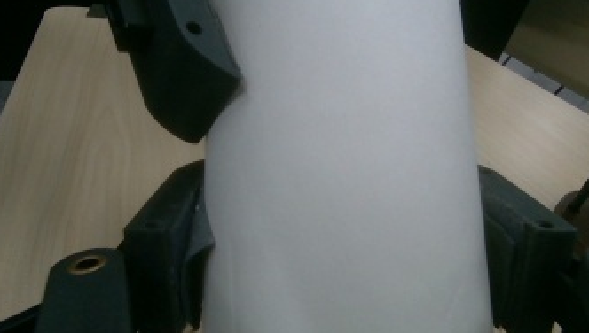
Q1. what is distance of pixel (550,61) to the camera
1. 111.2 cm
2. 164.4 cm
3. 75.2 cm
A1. 2

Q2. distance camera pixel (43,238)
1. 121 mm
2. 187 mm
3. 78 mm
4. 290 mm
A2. 2

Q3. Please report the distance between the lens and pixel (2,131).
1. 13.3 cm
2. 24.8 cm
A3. 2

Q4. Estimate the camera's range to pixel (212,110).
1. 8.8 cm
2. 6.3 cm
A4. 2

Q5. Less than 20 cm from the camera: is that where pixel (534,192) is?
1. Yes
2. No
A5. 2

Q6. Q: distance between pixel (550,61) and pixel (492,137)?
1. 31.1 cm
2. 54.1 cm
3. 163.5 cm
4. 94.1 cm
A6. 3

